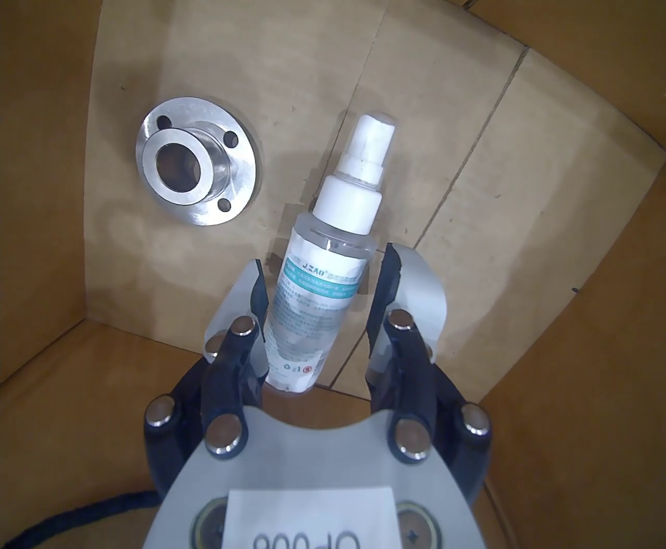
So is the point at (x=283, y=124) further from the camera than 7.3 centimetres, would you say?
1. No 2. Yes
2. Yes
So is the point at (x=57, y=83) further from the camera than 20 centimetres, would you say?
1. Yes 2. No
2. No
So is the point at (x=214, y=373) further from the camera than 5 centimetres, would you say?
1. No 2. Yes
2. Yes
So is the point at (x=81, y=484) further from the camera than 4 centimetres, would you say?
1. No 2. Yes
2. Yes
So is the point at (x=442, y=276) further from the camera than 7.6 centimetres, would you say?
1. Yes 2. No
1. Yes
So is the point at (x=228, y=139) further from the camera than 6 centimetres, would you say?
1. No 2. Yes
2. Yes
